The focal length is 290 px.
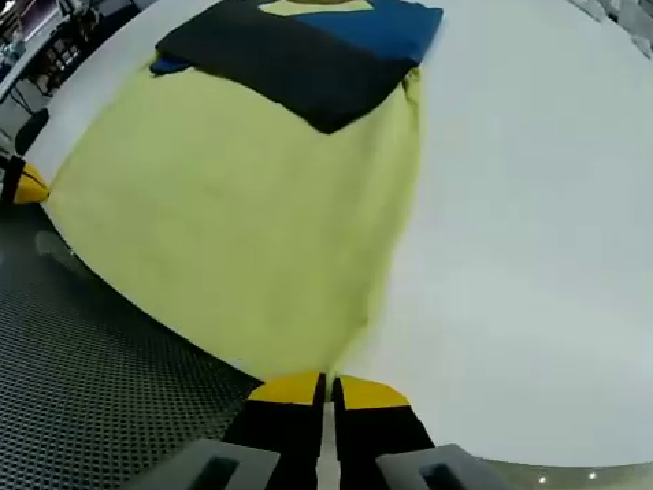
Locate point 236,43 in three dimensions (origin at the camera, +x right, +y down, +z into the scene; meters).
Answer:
(-0.094, -0.211, 0.237)

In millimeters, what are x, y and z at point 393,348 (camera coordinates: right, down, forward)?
(33, 51, 132)

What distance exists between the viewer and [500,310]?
13.2 centimetres

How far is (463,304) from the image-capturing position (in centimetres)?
13.6

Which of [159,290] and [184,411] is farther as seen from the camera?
[159,290]

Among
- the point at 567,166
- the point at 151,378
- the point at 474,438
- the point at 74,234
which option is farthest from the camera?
the point at 74,234

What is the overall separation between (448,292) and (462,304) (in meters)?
0.010

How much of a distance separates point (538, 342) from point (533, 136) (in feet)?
0.503

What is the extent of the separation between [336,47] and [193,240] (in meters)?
0.204

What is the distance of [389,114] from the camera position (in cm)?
18.5

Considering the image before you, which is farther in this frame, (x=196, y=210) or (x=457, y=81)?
(x=457, y=81)

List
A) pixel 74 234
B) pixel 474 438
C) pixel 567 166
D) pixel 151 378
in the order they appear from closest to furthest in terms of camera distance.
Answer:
pixel 474 438
pixel 151 378
pixel 567 166
pixel 74 234

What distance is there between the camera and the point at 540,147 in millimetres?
167

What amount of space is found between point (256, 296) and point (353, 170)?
0.304 feet

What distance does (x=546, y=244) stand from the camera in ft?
0.463

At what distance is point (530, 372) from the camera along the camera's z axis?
117 millimetres

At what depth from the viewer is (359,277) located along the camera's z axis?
0.147 m

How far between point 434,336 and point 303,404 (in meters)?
0.078

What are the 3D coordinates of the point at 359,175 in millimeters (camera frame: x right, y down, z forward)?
(20, -41, 168)

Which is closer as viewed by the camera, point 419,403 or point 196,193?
point 419,403

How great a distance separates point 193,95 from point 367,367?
0.850 feet

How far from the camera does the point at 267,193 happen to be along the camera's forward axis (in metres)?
0.171

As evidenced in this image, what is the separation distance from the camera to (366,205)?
16.1 cm
